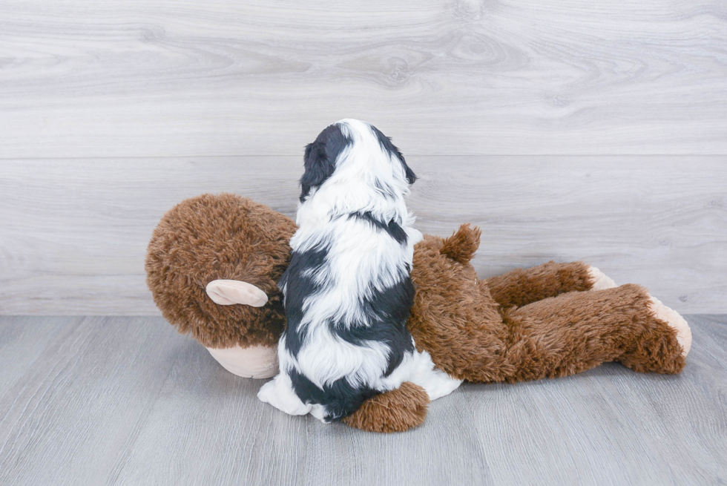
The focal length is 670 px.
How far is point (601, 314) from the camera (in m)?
0.74
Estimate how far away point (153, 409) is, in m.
0.72
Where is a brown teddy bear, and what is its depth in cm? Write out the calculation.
Position in the image: (438, 320)
Opposite edges: (145, 268), (687, 346)
Size in the image = sqrt((687 - 145)**2 + (346 - 268)**2) = 548 px
Real size ~ 59.2 cm
Distance = focal length * real size / size in the image = 670 * 59.2 / 548 = 72.4 cm
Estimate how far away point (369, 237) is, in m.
0.65
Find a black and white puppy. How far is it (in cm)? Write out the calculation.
Position in the image: (351, 281)
Opposite edges: (342, 417), (360, 121)
Size in the image = sqrt((360 - 342)**2 + (417 - 121)**2) = 297 px
Real size ~ 29.2 cm
Distance = focal length * real size / size in the image = 670 * 29.2 / 297 = 65.9 cm
